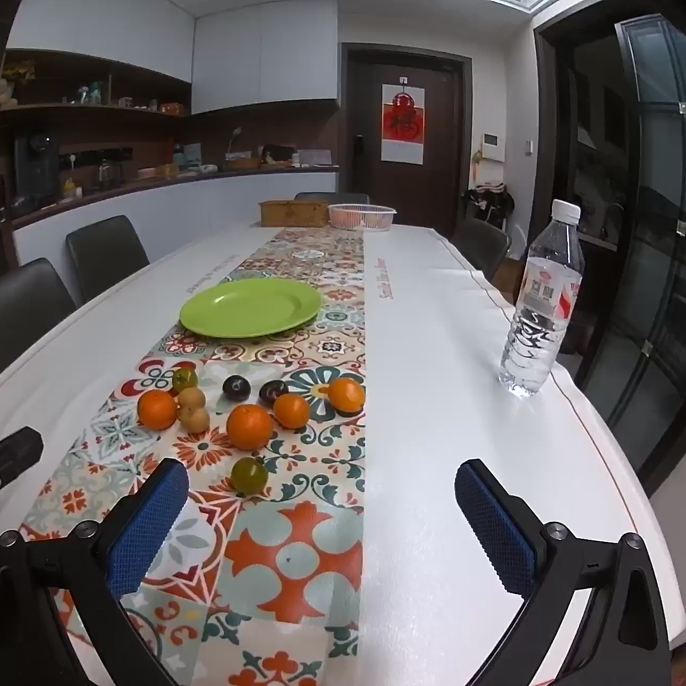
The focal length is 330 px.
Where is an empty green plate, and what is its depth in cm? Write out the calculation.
Pixel: (251, 307)
Endpoints: (179, 316), (323, 298)
Span in pixels = sqrt((323 - 179)^2 + (316 - 298)^2) = 145 px
True span ≈ 22.0 cm
Distance = focal length * true span / span in pixels = 330 * 22.0 / 145 = 50.1 cm
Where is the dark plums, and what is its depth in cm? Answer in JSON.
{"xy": [237, 388], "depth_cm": 31.2}
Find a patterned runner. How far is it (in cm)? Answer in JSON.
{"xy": [295, 553], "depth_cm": 19.0}
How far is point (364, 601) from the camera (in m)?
0.161
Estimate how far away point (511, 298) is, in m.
1.923
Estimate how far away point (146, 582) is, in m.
0.158
